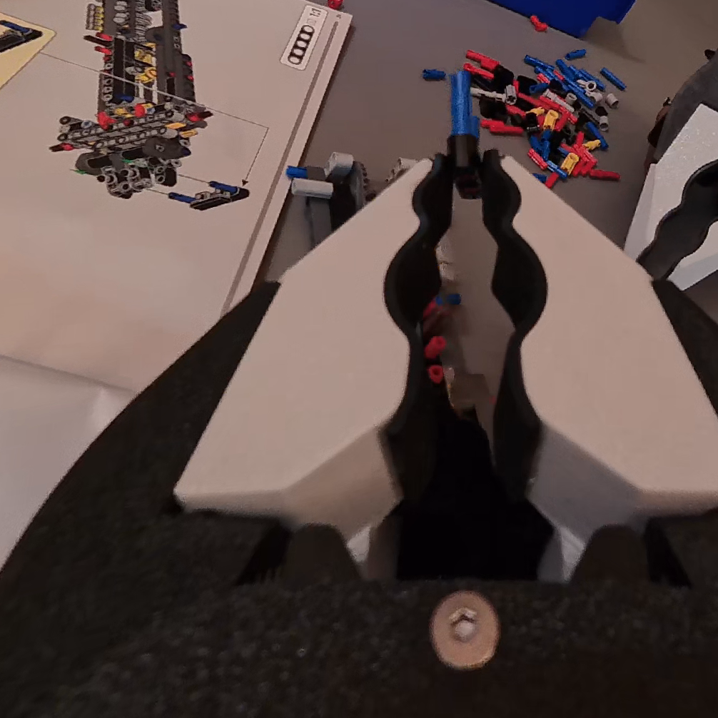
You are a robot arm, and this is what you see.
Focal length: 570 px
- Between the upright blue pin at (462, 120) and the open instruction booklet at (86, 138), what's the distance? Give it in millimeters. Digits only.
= 183
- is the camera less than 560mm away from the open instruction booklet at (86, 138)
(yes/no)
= Yes.
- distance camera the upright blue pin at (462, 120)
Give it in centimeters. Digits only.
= 12.2
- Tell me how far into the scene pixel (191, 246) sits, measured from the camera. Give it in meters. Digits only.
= 0.233
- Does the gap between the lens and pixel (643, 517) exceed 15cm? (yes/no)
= No.
